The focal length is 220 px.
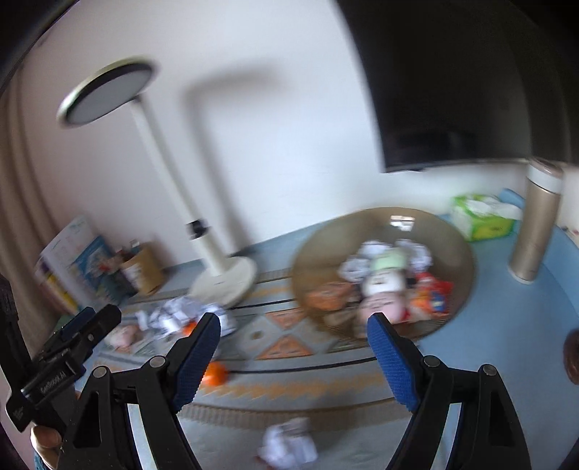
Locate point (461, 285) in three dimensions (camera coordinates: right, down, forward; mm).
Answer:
(219, 38, 226)

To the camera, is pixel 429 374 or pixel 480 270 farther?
pixel 480 270

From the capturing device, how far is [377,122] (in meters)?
0.26

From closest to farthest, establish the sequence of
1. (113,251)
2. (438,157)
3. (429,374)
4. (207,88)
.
1. (429,374)
2. (438,157)
3. (207,88)
4. (113,251)

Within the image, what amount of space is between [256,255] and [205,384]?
31.0cm

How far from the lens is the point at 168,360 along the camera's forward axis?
0.07m

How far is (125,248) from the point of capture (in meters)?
0.54

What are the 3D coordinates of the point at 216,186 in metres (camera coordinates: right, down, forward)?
(-0.159, -0.147, 0.436)

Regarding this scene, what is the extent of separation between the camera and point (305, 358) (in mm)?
283

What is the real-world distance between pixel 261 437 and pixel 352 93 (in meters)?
0.54

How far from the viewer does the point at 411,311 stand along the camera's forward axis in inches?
9.40

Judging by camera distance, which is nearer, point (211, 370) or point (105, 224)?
point (211, 370)

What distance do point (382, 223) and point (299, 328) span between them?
236 mm

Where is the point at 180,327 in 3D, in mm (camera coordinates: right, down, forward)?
(-194, 126, 341)

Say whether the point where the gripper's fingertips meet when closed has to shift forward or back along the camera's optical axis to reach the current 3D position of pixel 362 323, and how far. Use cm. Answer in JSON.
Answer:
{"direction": "forward", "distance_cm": 13.2}

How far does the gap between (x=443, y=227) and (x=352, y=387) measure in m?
0.27

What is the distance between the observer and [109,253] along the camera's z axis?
54.3 centimetres

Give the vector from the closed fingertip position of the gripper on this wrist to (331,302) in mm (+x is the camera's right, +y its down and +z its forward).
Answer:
(53, 27, 165)

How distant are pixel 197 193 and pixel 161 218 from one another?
0.437 ft

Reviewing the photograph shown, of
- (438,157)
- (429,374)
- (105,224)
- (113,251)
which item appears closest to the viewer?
(429,374)

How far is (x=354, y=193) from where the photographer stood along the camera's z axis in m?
0.43

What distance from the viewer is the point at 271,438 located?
0.548 ft

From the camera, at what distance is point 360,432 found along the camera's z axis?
0.589ft

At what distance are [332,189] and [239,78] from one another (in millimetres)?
289

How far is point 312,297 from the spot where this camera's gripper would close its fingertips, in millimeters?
178

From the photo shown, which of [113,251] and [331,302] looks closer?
[331,302]

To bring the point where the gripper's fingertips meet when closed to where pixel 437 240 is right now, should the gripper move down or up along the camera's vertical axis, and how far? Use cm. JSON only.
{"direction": "up", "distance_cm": 6.1}
